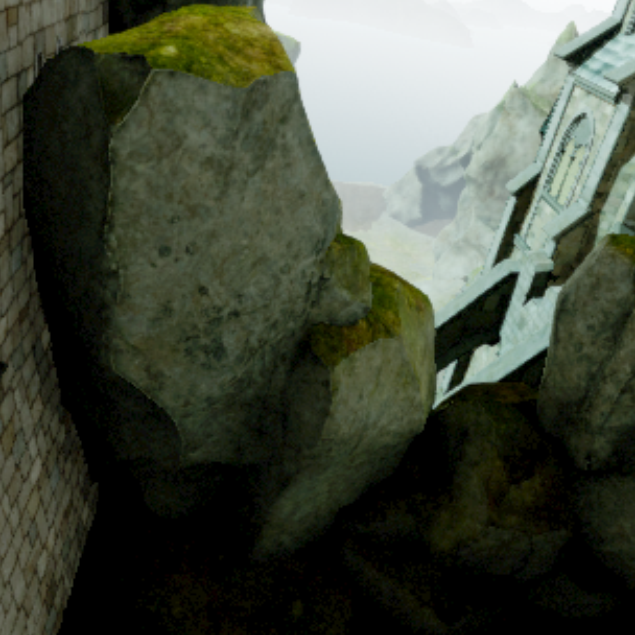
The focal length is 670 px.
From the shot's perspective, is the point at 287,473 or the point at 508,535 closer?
the point at 287,473

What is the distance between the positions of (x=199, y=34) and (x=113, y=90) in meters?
1.18

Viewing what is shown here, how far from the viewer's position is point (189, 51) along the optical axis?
6.79 meters

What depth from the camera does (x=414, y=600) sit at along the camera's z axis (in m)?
11.0

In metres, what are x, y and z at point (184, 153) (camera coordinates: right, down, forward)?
(-1.44, -1.73, 6.98)

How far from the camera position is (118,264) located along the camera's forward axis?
7.25 metres

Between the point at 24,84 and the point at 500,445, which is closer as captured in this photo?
the point at 24,84

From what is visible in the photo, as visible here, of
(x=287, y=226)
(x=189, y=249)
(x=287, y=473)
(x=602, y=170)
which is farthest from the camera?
(x=602, y=170)

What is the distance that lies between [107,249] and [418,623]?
793cm

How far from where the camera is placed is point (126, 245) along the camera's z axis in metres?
7.20

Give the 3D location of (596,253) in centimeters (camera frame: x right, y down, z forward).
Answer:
(408, -94, 1060)

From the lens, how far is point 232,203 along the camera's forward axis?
7.60m

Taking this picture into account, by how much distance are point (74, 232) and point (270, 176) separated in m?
2.40

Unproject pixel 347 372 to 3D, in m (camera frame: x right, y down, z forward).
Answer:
(0.36, 0.79, 9.51)

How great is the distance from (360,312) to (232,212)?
2834mm

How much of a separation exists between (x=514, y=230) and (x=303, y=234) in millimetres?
19864

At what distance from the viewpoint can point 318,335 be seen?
9.46 m

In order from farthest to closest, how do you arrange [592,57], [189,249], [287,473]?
1. [592,57]
2. [287,473]
3. [189,249]

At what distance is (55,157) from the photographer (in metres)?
7.55

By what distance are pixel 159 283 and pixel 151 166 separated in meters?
1.40

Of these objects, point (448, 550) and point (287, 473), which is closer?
point (287, 473)

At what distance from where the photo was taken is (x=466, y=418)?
1185 cm

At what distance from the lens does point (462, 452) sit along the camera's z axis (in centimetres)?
1183
